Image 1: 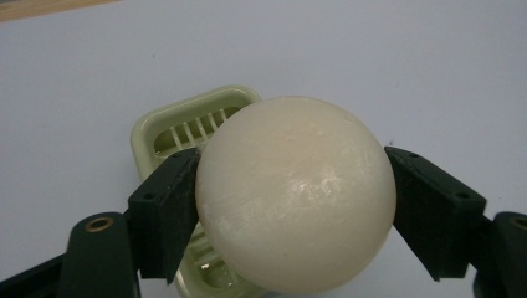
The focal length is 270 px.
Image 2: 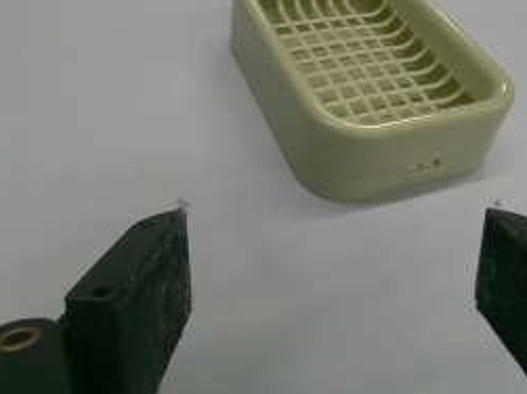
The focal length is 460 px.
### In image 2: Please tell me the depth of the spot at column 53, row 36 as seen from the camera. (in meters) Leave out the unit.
0.227

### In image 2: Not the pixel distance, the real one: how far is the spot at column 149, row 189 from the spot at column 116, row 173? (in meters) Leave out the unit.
0.015

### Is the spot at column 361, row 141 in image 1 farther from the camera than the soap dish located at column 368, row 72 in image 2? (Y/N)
N

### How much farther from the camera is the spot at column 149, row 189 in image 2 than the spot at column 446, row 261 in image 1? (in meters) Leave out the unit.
0.100

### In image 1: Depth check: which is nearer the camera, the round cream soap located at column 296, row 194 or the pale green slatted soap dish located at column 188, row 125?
round cream soap

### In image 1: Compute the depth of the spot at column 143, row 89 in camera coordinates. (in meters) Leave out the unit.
0.219

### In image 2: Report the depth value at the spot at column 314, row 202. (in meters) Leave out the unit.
0.169

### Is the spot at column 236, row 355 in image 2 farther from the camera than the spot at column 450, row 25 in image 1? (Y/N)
N

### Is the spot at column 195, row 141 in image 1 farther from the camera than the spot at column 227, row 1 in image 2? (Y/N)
N

